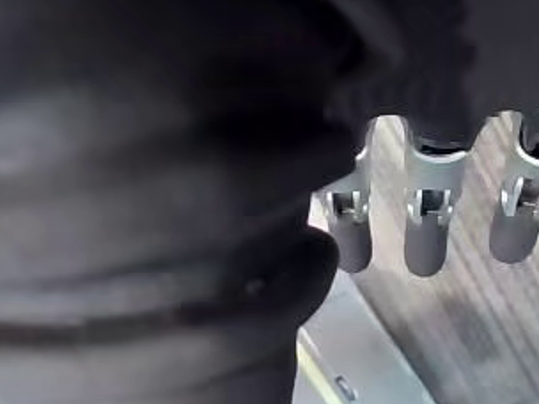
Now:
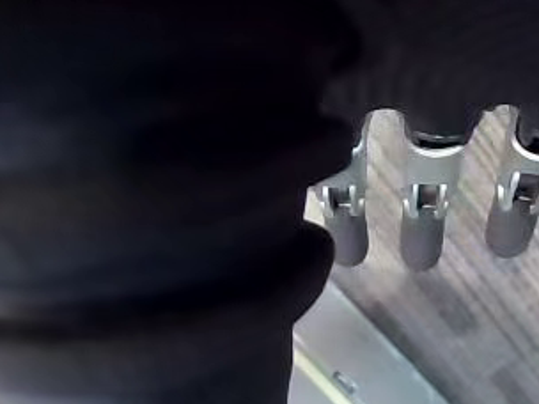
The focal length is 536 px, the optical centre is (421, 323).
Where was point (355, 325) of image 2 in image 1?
[370, 334]
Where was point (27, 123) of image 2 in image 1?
on the gripper
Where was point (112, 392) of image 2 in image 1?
on the gripper
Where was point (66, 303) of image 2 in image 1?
on the gripper
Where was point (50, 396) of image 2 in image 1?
on the gripper
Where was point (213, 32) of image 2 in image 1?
on the gripper
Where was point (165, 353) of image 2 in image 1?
on the gripper
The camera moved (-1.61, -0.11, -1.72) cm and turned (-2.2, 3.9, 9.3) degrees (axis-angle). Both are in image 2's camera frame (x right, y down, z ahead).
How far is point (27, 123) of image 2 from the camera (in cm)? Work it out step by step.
Match in image 1: it moves with the camera, so can't triangulate
Depth by eye ≈ 3.9 cm
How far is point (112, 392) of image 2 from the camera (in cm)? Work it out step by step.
Match in image 1: it moves with the camera, so can't triangulate
Depth by eye ≈ 5.1 cm
